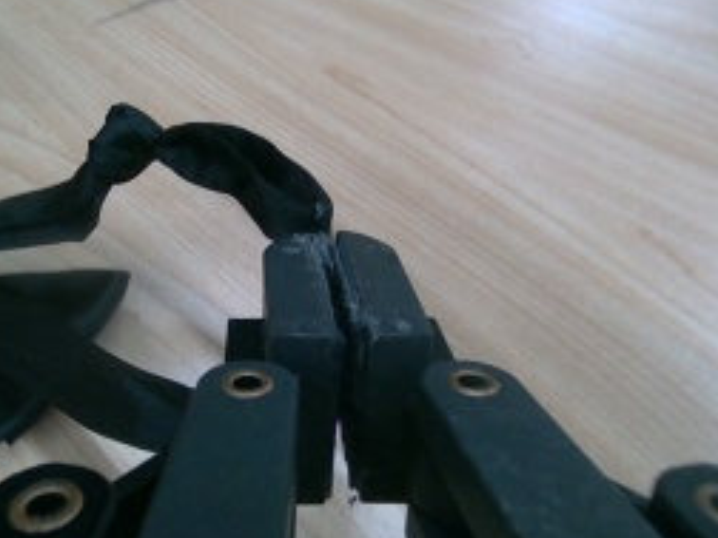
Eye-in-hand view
(1) The point at [548, 385] is how far from the camera?
Options: 22 cm | 48 cm | 33 cm | 15 cm
Solution: 15 cm
(2) How much distance separates the camera from the point at [217, 46]?
Options: 23 cm | 44 cm
Solution: 23 cm
(3) Estimate the distance from the camera to the point at [531, 183].
Options: 11 cm | 6 cm | 3 cm | 19 cm
Solution: 19 cm
(4) Report the depth value at the point at [696, 15].
Options: 26 cm | 16 cm
Solution: 26 cm
